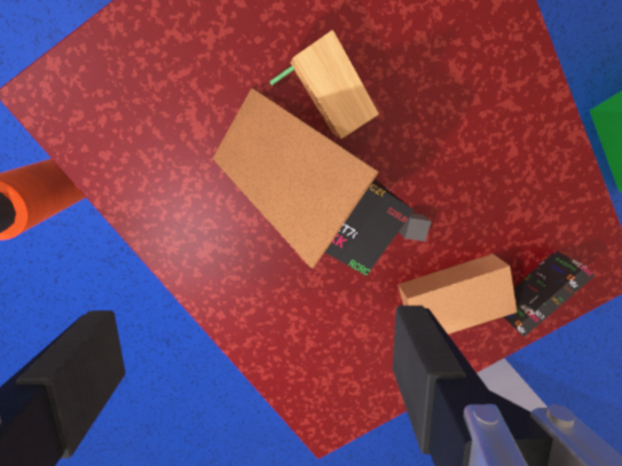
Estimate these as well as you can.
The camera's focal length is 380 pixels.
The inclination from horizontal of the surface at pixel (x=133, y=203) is 0°.
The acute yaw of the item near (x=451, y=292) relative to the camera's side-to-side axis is 18°.
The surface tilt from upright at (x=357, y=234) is 90°.
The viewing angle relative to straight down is 21°.
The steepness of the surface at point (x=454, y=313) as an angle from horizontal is 0°.
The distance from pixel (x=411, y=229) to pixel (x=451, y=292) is 0.121m.
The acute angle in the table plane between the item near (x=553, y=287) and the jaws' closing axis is 48°.
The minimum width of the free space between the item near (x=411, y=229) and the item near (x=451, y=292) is 0.076m.
